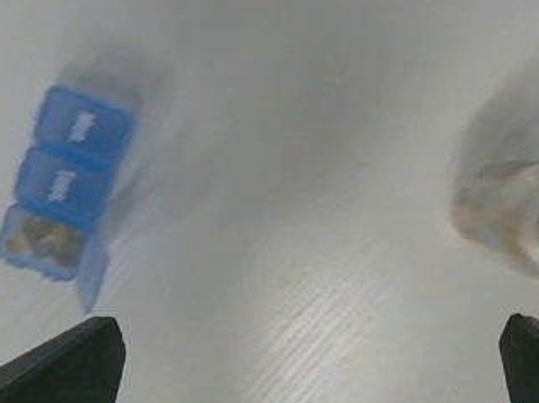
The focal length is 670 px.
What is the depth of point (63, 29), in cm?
31.2
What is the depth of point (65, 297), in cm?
33.3
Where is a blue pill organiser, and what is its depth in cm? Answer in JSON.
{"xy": [50, 232], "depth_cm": 30.8}
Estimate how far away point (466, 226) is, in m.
0.323
